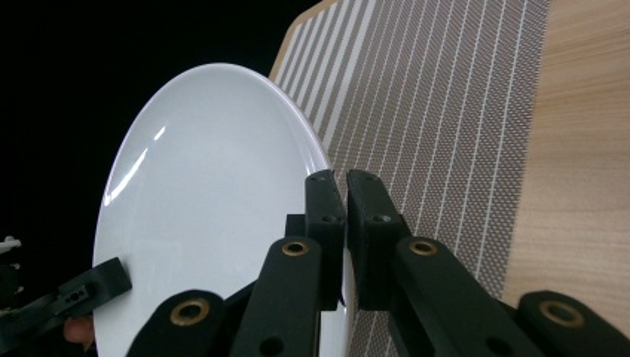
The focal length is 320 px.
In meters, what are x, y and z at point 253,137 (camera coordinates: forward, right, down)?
(0.154, -0.029, -0.019)

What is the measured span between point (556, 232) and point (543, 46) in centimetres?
10.6

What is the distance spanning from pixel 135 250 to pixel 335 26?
0.300 meters

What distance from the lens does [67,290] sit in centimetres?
20.2

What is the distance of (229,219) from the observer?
0.543 feet

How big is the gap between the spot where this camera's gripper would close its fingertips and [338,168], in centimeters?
15.4

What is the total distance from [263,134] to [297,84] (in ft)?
0.804

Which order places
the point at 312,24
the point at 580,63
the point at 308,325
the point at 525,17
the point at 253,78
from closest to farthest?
1. the point at 308,325
2. the point at 253,78
3. the point at 580,63
4. the point at 525,17
5. the point at 312,24

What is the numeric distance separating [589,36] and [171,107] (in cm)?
23.0

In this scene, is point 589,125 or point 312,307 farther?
point 589,125

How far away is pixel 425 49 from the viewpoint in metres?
0.243

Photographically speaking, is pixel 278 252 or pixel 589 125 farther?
pixel 589 125

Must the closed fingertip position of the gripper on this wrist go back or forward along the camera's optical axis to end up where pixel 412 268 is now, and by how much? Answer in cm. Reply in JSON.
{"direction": "back", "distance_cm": 5.1}

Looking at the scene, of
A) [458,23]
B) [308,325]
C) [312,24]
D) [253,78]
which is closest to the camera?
[308,325]

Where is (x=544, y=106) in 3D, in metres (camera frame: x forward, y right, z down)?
(0.165, 0.118, -0.037)

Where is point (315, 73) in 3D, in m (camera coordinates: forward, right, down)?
(0.352, 0.001, -0.114)

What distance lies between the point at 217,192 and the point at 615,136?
0.188 meters

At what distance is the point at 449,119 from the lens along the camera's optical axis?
8.02 inches

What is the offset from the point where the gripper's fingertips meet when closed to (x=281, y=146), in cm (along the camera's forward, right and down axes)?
(2.1, -2.2, -2.0)

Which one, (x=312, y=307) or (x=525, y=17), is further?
(x=525, y=17)

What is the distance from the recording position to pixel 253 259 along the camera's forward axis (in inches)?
5.65

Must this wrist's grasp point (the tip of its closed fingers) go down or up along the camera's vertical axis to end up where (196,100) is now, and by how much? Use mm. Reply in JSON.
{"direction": "up", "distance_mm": 50}

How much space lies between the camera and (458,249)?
169 mm

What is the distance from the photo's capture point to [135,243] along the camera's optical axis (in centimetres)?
21.4

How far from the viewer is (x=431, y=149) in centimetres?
20.5

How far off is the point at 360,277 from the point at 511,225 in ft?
0.377

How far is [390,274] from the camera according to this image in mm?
74
